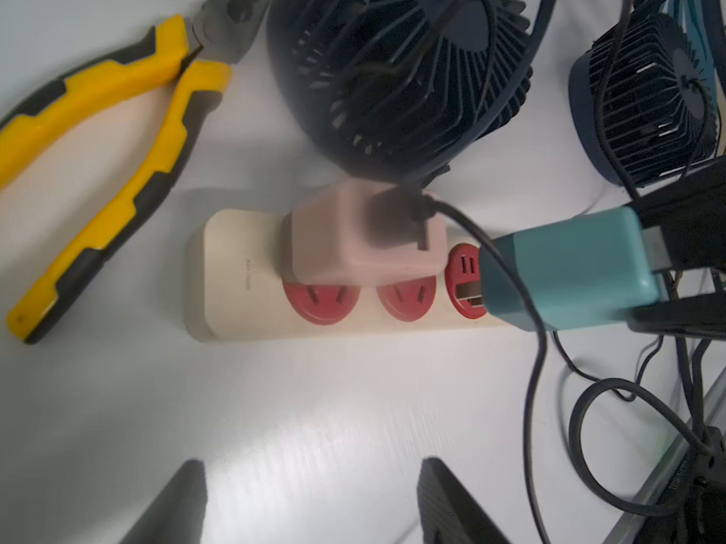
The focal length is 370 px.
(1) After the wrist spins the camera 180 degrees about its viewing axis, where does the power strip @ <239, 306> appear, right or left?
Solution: Right
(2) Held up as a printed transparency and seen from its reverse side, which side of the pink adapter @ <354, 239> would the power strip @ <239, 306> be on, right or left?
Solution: Right
